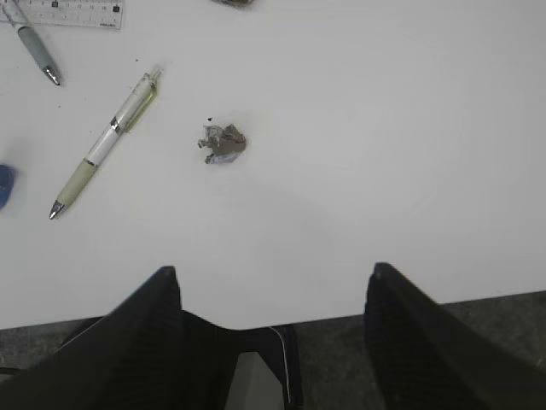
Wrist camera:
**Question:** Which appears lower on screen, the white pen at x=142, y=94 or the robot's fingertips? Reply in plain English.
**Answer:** The robot's fingertips are lower in the frame.

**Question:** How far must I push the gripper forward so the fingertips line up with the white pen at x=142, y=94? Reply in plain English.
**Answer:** 24.9 cm in the pointing direction.

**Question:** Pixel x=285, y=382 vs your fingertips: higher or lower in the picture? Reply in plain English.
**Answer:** In the picture, pixel x=285, y=382 appears lower than the fingertips.

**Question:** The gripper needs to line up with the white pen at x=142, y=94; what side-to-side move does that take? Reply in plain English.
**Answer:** It comes to 10.0 cm to the left.

